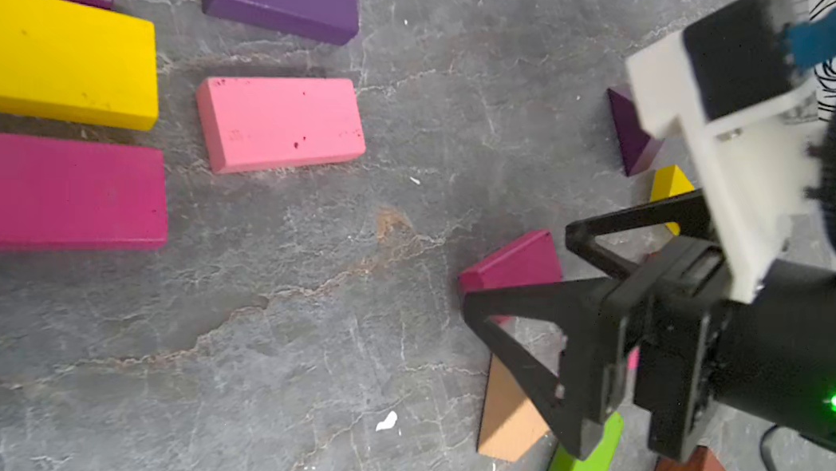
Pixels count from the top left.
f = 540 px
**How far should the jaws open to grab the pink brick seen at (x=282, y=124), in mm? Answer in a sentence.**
My estimate is 31 millimetres.

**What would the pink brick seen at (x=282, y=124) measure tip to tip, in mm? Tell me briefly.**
62 millimetres end to end.

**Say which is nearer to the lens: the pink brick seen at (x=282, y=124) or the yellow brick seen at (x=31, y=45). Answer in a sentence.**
The yellow brick is in front.

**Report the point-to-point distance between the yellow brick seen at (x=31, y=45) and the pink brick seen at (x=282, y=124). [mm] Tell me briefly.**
Around 78 millimetres.

